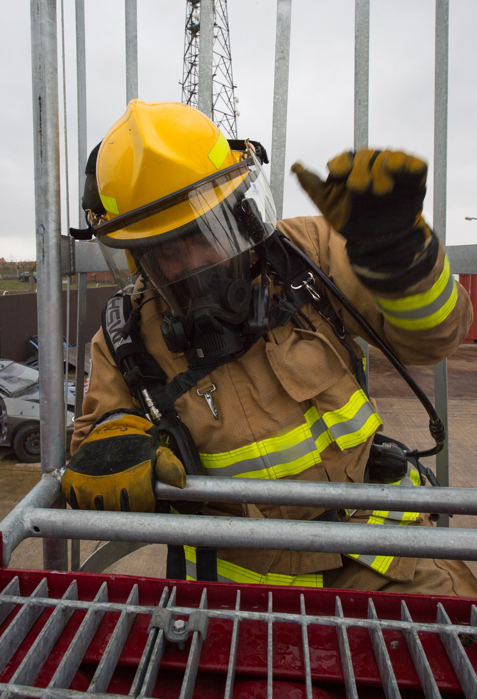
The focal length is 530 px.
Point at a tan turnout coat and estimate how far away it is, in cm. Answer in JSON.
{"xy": [284, 389], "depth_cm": 91.6}
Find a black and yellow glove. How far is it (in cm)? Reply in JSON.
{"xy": [377, 214], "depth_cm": 69.7}
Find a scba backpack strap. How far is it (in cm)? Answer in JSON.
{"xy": [154, 383], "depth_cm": 93.8}
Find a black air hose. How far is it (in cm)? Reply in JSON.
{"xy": [385, 351], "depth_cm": 91.5}
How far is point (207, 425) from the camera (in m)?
0.92
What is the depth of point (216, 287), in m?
0.90
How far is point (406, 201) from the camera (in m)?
0.69
